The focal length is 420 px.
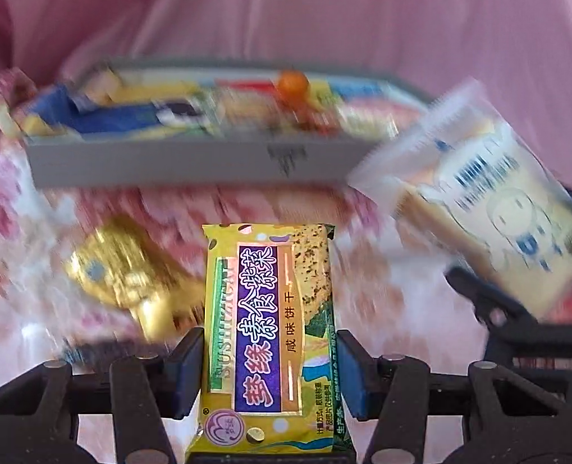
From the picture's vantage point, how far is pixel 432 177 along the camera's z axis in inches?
7.87

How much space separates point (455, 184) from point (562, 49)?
1.554 feet

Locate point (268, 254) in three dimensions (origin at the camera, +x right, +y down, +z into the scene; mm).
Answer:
(-7, 8, 158)

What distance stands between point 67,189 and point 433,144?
218 millimetres

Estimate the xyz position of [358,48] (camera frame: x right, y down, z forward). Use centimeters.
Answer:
(8.8, -22.1, 46.7)

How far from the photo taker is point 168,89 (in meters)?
0.42

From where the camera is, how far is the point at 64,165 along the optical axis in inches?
9.01

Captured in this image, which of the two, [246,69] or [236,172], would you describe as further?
[246,69]

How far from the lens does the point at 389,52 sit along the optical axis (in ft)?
1.56

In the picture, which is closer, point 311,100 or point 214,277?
point 214,277

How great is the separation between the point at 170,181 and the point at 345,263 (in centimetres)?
13.5

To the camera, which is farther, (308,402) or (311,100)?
(311,100)

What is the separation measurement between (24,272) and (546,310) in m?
0.33

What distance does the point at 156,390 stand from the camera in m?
0.10

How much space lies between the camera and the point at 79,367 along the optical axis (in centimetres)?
21.7

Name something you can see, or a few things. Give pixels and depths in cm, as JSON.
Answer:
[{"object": "tray", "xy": [177, 166], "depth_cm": 24.4}]

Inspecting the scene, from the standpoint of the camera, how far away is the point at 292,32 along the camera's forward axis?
44.0 cm

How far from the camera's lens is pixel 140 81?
42.6cm
